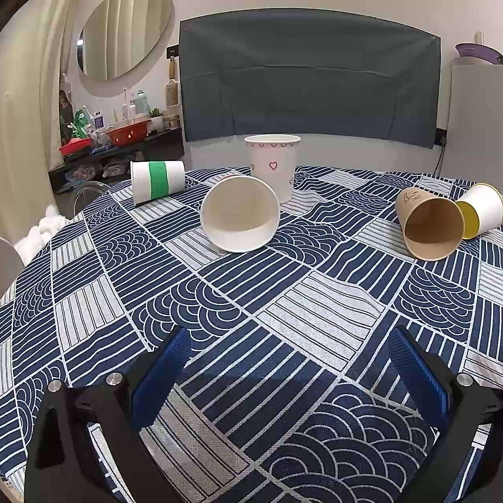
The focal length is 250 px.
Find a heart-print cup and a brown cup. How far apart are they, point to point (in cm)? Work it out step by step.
Heart-print cup: at (272, 153), depth ≈ 27.5 cm
Brown cup: at (431, 221), depth ≈ 25.5 cm
Gap across the image ≈ 20.7 cm
Depth gap = 27.5 − 25.5 = 2.0 cm
Straight-line distance = √(gap across the image² + depth gap²) = √(20.7² + 2.0²) = 20.8 cm
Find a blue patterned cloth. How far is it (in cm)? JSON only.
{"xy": [290, 404], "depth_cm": 11.8}
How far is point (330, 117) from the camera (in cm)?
87.7
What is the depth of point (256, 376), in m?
0.132
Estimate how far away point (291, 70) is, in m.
0.758
